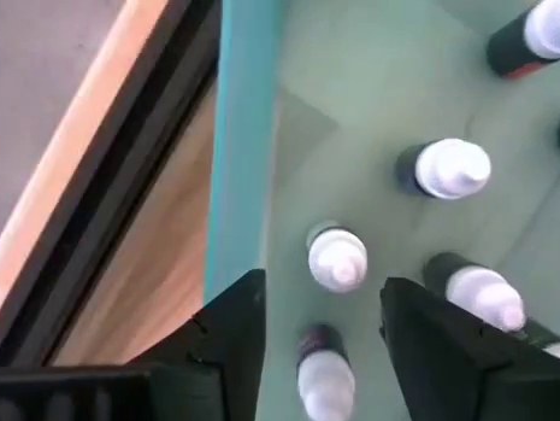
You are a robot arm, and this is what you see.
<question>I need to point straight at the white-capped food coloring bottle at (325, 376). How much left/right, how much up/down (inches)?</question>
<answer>Left 0.0in and down 1.1in</answer>
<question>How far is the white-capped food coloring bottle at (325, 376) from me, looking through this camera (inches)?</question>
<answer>4.5in</answer>
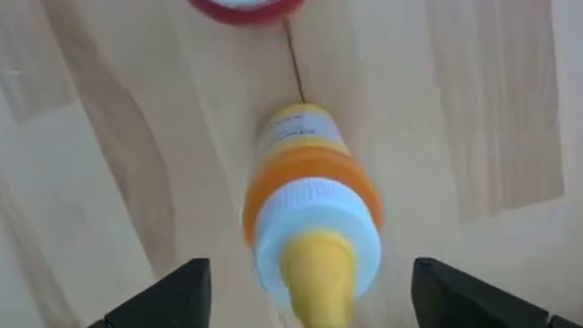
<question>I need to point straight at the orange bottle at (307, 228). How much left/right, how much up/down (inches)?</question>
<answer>Left 0.2in and up 0.7in</answer>
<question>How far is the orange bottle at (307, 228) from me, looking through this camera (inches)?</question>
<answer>3.7in</answer>
